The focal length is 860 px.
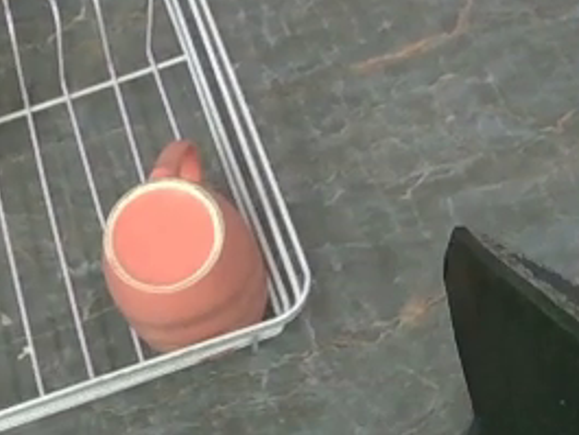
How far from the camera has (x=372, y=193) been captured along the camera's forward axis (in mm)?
542

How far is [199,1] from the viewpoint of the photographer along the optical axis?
589mm

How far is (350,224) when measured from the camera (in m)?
0.54

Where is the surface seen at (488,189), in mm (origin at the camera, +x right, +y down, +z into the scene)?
(122, -19, 540)

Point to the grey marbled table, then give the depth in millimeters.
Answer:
[547,86], 564 millimeters

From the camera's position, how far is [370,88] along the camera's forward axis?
0.57 meters

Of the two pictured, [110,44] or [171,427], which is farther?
[110,44]

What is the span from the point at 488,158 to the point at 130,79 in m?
0.24

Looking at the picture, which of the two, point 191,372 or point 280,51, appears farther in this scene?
point 280,51

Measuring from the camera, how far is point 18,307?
1.679 ft

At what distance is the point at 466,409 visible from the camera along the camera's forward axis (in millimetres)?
494

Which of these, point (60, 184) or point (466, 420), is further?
point (60, 184)

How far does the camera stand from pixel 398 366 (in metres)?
0.50

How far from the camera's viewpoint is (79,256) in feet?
1.70

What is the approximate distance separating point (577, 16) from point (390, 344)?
260 mm

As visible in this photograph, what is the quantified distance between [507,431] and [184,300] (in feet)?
0.93

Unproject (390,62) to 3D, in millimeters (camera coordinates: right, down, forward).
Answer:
(67, -105, 575)

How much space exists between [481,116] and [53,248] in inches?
11.18
